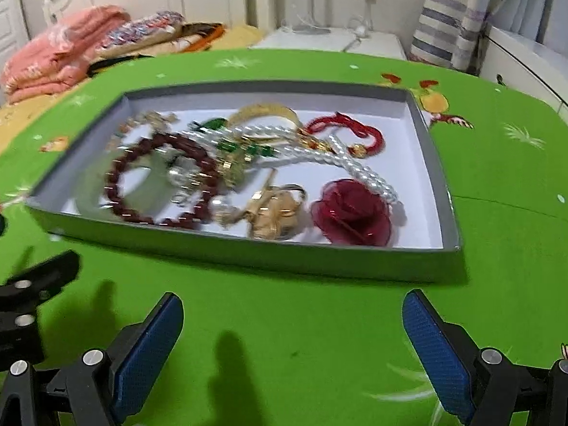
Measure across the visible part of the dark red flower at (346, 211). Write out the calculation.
Actual size ≈ 4.5 cm
Edges: (310, 209), (389, 214)
Size in pixels = √((389 - 310)² + (214 - 209)²) = 79 px
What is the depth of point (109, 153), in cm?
20.9
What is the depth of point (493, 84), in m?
0.35
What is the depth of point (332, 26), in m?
1.09
